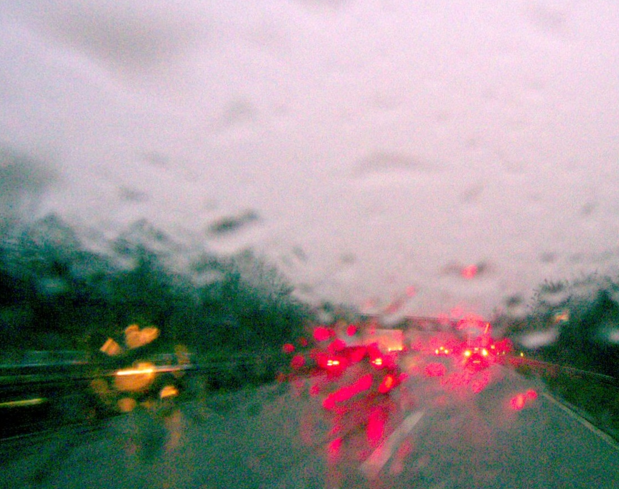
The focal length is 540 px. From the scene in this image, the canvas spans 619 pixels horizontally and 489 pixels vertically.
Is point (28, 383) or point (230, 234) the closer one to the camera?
point (28, 383)

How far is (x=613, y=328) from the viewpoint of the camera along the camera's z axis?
1877cm

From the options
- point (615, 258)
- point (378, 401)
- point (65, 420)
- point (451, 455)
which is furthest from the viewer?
point (615, 258)

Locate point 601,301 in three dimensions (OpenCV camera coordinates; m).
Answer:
(11.20, 1.96, 19.08)

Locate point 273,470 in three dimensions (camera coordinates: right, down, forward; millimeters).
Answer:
(-461, 2728, 6724)

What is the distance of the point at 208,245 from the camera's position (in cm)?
2431

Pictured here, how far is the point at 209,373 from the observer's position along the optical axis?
22.9 meters

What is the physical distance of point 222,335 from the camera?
24.1 m

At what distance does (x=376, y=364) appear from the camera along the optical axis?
1501 centimetres

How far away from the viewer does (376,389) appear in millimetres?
14875

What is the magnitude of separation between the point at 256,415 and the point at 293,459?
1658 cm

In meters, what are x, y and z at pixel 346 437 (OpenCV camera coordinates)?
(0.92, 5.22, 14.73)

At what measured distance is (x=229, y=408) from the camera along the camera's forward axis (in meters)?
23.4

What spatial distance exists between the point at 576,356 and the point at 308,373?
36.6 feet

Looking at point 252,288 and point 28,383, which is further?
point 252,288

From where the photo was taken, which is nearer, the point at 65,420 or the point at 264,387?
the point at 65,420

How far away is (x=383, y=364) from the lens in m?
15.0

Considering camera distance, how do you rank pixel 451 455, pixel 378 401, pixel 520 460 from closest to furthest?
pixel 520 460 → pixel 451 455 → pixel 378 401

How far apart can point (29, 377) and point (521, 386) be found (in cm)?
1543

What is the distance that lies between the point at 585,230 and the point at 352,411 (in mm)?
11820

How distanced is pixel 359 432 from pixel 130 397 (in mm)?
6588

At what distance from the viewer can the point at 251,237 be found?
80.3 ft

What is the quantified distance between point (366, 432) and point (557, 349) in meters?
9.73
